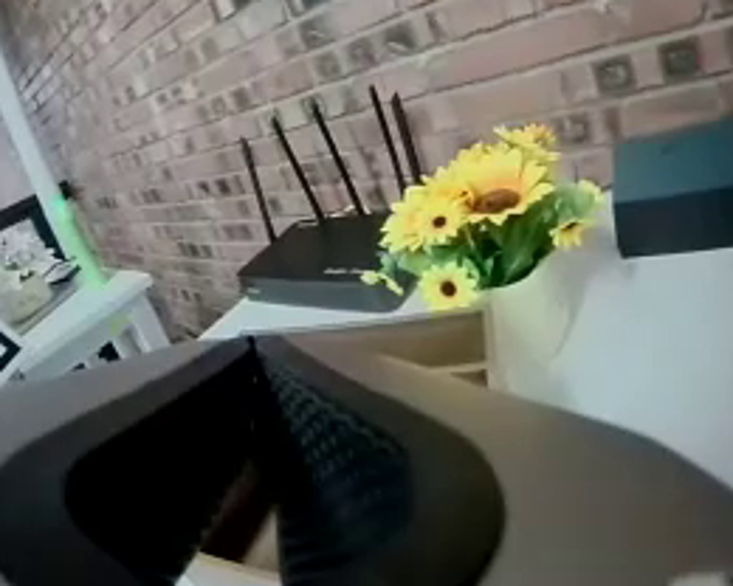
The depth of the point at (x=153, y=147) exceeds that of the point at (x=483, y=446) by 89 cm.
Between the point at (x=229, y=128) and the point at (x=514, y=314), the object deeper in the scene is the point at (x=229, y=128).
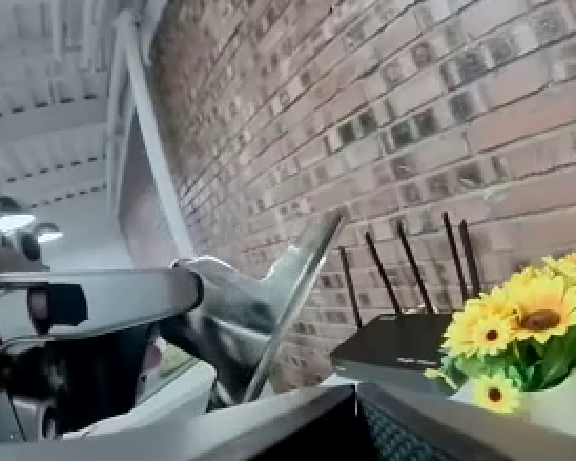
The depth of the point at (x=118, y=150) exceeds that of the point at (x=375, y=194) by 259 cm.
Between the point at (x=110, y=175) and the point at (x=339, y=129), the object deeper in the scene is the point at (x=110, y=175).
